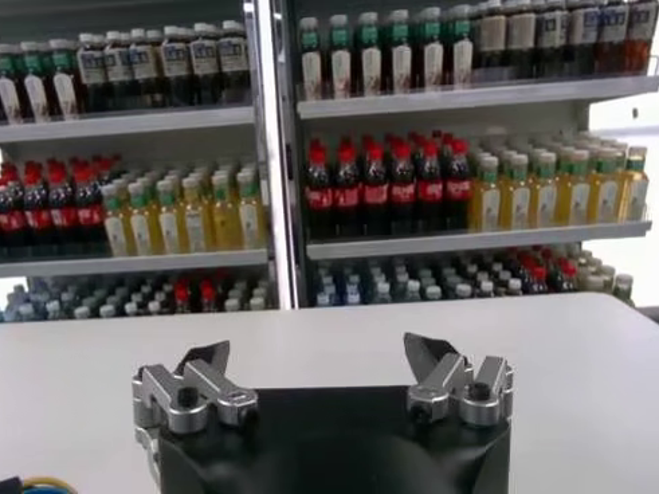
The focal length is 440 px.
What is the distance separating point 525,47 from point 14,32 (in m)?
1.516

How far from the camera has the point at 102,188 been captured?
1.130 m

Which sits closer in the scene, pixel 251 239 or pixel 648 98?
pixel 251 239

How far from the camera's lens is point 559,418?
0.407 meters

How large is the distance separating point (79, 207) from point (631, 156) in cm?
144.1

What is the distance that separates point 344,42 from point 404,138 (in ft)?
1.323

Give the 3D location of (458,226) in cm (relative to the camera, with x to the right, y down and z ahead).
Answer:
(34.1, -5.5, 118.8)

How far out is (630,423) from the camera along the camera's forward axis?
39.6cm

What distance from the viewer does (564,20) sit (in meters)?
1.083

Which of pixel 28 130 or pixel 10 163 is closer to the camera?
pixel 28 130

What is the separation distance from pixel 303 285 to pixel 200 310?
327 mm

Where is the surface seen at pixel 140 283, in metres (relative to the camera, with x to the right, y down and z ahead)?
(-0.610, 0.119, 1.381)

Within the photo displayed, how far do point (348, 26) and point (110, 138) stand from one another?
85.0 cm

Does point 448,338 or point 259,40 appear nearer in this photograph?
point 448,338

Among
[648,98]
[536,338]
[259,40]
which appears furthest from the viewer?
[648,98]

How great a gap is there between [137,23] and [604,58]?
1.312 meters

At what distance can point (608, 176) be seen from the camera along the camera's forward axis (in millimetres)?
1151

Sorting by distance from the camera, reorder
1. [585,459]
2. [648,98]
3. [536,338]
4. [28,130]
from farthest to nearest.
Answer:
[648,98] > [28,130] > [536,338] > [585,459]

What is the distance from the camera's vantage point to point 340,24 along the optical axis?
1.083 meters

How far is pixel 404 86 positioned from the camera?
1114mm

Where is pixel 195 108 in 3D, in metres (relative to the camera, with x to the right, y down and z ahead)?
(-0.343, -0.353, 1.101)

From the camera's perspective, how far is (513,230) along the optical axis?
1.165m

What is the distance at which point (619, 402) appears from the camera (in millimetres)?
424
